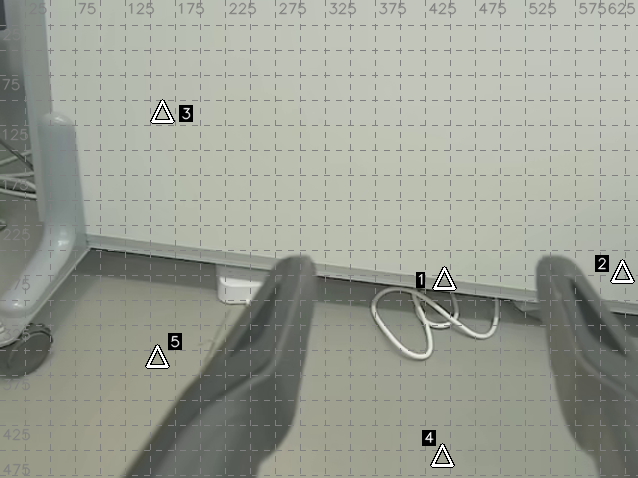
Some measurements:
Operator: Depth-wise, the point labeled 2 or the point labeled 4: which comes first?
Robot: point labeled 4
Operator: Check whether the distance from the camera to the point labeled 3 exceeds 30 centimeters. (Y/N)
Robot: Y
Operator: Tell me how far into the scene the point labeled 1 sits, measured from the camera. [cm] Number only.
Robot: 85.2
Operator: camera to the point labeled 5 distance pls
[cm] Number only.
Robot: 79.3
